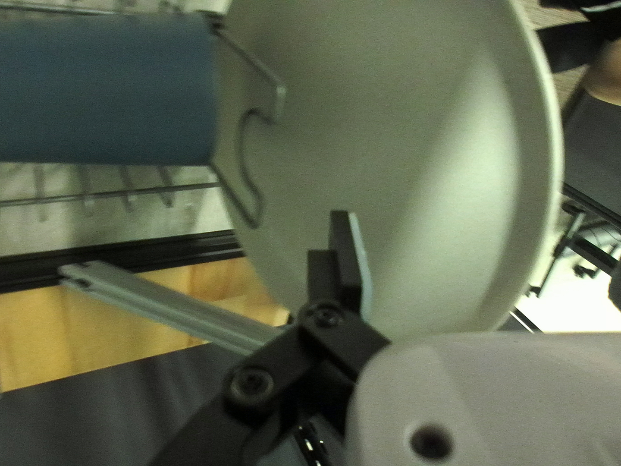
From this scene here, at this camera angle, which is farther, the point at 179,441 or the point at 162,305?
the point at 162,305

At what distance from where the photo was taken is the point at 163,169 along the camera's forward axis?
362 mm

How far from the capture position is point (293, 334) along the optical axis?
4.20 inches

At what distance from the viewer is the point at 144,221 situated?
38.3 centimetres

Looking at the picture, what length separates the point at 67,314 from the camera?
1.308ft

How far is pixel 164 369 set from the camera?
0.491m

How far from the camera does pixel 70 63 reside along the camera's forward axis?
0.768 ft

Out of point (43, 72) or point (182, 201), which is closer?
point (43, 72)

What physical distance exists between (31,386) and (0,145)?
292 mm

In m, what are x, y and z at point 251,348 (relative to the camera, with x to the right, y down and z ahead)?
(-0.045, 0.088, 0.354)

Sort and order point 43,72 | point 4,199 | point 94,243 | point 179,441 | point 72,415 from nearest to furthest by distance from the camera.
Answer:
1. point 179,441
2. point 43,72
3. point 4,199
4. point 94,243
5. point 72,415

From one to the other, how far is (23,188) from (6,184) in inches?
0.41

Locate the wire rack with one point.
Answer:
[94,198]

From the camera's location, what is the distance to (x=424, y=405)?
0.233 ft

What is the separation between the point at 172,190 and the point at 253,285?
0.149 m

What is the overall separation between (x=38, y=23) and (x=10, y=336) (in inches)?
10.59

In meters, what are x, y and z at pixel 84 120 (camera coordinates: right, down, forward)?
(-0.119, -0.060, 0.243)

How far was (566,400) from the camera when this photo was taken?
71 millimetres
